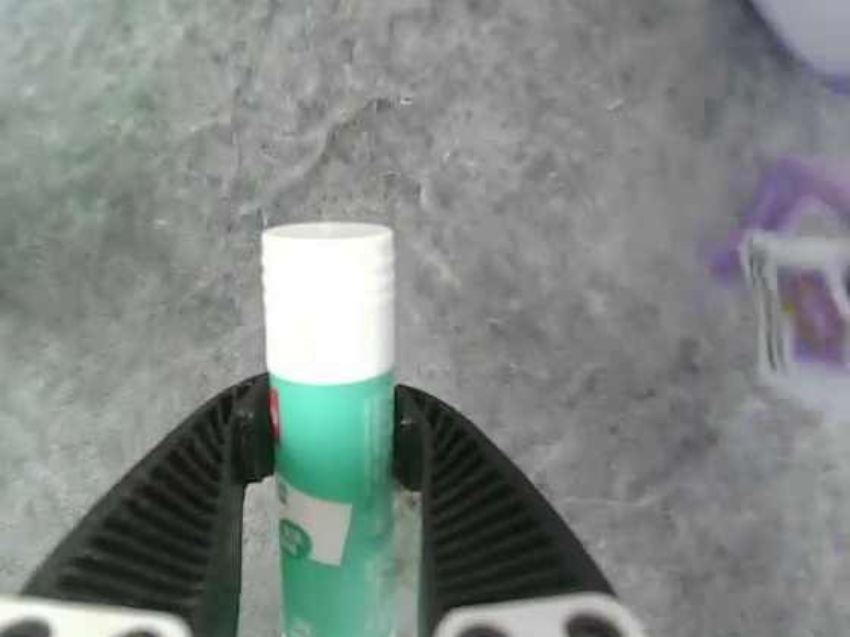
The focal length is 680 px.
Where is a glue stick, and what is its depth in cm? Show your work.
Position in the image: (327, 307)
Endpoints: (277, 438), (391, 438)
Apparent size = 391 - 277 = 114 px
Real size: about 2.0 cm
Depth = focal length * real size / apparent size = 680 * 2.0 / 114 = 11.9 cm
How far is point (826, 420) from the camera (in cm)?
20.7
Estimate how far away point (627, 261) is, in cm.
19.7
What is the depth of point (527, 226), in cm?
19.5
